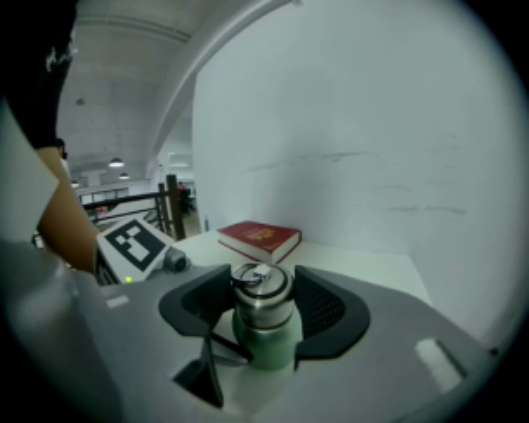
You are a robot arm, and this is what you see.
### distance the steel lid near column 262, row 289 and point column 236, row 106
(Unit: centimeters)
I get 73.3cm.

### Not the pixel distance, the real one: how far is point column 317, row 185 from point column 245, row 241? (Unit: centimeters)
Just about 28.5cm.

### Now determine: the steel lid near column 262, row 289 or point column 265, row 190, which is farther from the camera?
Point column 265, row 190 is further.

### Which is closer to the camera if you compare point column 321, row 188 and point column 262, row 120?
Point column 321, row 188.

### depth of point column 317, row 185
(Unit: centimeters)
Close to 37.5cm.

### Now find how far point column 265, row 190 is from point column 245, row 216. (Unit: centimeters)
Around 18.2cm, point to point.

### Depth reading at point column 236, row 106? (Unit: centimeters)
I'd say 52.2cm.

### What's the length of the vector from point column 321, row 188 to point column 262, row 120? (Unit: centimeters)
Estimated: 36.2cm.

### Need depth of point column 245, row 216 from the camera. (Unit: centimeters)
60.4cm or so.

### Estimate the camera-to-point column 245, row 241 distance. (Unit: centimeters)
36.3cm.

